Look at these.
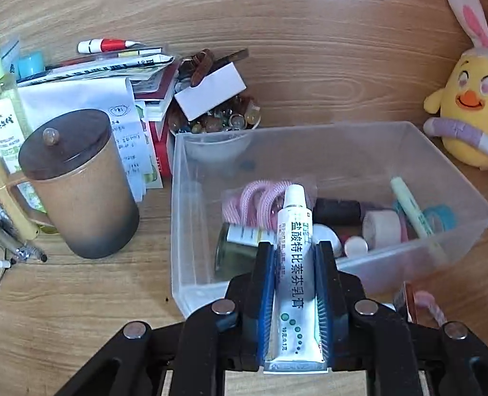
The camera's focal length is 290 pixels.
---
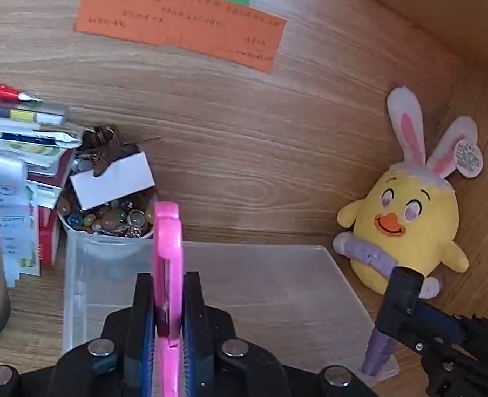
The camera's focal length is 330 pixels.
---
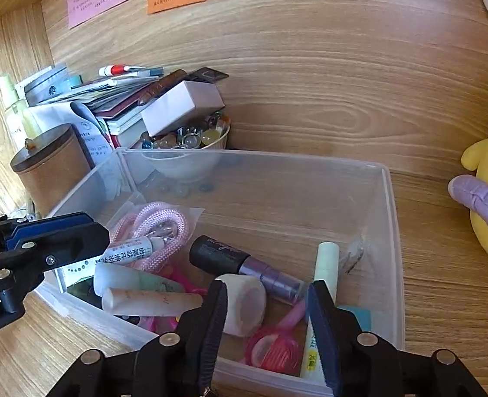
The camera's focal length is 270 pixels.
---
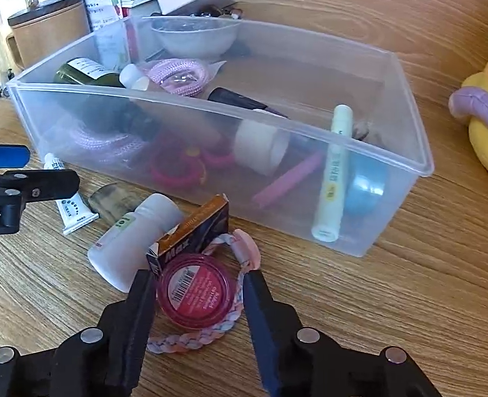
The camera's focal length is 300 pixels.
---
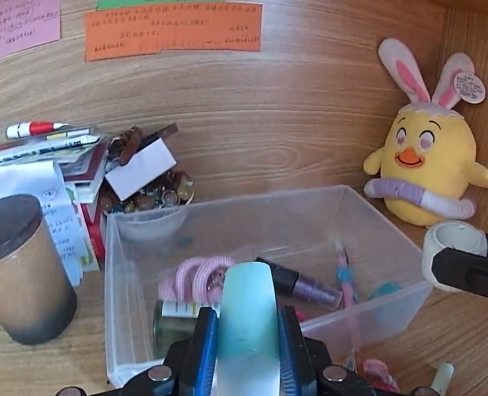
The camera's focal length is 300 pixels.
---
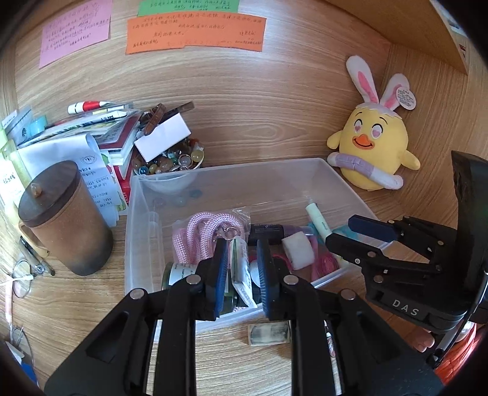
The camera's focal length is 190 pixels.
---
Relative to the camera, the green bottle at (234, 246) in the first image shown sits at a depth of 17.8 cm.
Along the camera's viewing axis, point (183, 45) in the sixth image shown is 19.4 cm out.
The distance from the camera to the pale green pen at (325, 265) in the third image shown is 17.0 cm.
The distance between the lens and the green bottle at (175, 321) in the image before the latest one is 16.6 cm.
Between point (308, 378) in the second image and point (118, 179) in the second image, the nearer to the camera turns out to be point (308, 378) in the second image.
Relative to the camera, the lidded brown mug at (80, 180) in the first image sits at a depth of 19.7 cm.
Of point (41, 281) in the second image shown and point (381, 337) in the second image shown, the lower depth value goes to point (381, 337) in the second image shown.
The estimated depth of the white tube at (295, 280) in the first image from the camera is 10.9 cm.
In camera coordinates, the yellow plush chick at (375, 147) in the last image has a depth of 26.7 cm.
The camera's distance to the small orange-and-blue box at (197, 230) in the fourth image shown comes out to 14.0 cm.
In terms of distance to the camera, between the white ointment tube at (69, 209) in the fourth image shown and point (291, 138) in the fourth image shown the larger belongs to the white ointment tube at (69, 209) in the fourth image shown.
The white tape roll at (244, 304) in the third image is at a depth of 15.5 cm.
